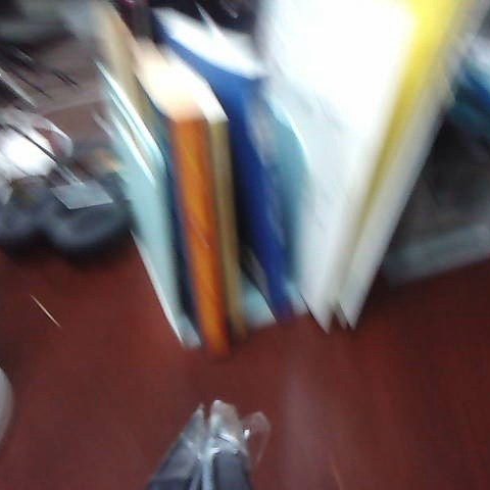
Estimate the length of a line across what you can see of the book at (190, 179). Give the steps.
Physical span ≈ 21.0 cm
Endpoints: (156, 48), (226, 316)
Span in the image = √((226 − 156)² + (316 − 48)²) = 277 px
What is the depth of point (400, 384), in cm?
35.2
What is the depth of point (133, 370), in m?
0.379
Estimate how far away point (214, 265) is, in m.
0.349
